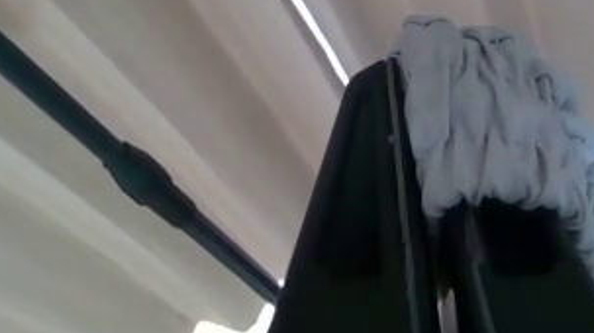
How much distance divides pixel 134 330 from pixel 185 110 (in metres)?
0.57

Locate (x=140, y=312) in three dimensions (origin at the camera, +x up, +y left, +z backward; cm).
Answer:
(-25.5, 27.6, -118.7)

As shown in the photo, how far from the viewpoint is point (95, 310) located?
114.0 centimetres

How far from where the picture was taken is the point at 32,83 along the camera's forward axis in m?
0.39

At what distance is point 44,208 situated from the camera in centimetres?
91.6

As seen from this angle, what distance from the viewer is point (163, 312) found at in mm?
1205

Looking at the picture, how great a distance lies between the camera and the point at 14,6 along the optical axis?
2.106 feet

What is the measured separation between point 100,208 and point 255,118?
257 mm

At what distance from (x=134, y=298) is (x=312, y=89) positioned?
21.44 inches

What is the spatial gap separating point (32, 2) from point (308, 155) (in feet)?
1.49

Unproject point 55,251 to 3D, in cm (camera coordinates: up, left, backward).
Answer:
(-12.4, 35.8, -100.2)

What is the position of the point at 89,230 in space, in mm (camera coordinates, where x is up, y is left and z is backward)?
(-90, 302, -974)

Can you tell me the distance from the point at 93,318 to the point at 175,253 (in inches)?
8.60

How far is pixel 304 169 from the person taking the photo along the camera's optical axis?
99.1 centimetres

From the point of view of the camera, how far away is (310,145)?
942mm

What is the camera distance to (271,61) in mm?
788

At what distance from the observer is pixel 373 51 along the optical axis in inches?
31.68

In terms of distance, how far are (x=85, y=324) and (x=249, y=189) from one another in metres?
0.43
